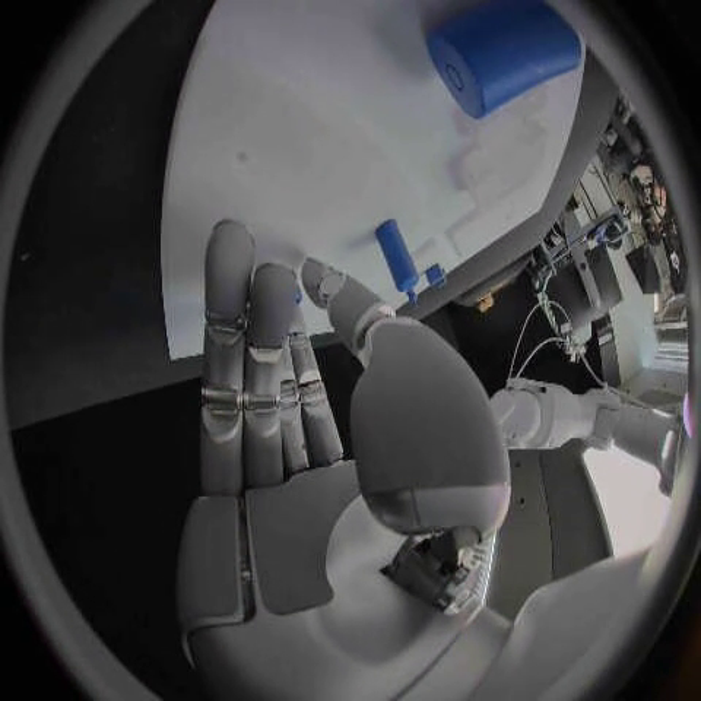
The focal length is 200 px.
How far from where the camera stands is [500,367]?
2.427m

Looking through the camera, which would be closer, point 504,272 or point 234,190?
point 234,190

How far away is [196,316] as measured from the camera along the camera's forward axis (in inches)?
4.49

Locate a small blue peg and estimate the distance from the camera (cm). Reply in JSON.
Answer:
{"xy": [396, 256], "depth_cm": 11.6}

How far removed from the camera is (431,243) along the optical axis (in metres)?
0.191

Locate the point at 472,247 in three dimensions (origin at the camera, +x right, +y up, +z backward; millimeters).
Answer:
(194, 124, -245)

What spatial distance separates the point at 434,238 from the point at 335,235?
0.125 meters

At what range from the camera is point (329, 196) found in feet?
0.299

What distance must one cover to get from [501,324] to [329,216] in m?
3.341

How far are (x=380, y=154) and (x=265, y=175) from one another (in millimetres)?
57

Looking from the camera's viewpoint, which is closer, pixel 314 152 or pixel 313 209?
pixel 314 152

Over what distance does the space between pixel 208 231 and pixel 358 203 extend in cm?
8.3

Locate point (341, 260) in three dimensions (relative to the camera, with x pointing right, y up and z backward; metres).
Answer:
(-0.003, 0.057, -0.152)

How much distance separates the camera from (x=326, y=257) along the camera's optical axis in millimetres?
138

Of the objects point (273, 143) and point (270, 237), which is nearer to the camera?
point (273, 143)

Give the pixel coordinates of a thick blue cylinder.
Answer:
(504, 50)

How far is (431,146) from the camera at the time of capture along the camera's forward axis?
82 mm

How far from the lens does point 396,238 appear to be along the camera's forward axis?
4.58 inches

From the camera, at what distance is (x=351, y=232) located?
126mm
